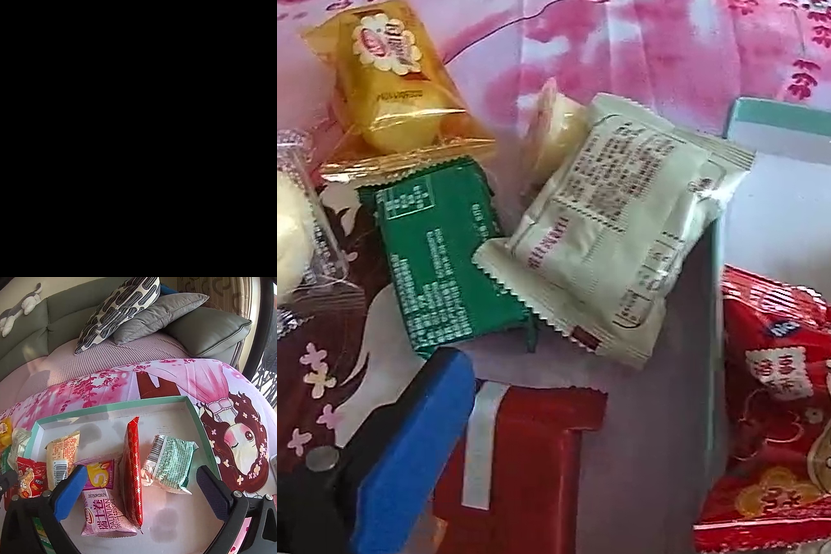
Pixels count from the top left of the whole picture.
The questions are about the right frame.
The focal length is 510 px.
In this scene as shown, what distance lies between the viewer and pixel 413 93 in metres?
0.190

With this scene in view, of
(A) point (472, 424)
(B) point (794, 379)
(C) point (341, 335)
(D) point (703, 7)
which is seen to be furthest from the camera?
(D) point (703, 7)

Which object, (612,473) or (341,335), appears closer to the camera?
(612,473)

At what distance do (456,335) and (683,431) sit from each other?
3.19 inches

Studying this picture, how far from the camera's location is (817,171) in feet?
0.653

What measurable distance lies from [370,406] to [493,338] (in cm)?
5.4

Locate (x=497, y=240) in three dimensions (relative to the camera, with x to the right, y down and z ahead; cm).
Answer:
(-1.9, -1.2, 17.0)

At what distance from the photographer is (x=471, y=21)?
252 mm

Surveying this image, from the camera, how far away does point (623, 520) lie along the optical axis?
152 mm

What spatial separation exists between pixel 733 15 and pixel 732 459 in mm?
236

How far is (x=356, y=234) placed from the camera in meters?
0.202

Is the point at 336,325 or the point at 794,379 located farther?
the point at 336,325

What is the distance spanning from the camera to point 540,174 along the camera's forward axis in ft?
0.592

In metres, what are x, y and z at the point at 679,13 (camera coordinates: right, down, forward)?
(0.065, -0.147, 0.247)

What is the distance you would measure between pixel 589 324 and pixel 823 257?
10.2 cm

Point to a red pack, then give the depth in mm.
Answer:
(507, 503), 137 mm

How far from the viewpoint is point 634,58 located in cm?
23.4

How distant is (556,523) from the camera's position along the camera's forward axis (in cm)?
13.3

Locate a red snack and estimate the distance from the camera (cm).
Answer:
(802, 421), 12.1 cm
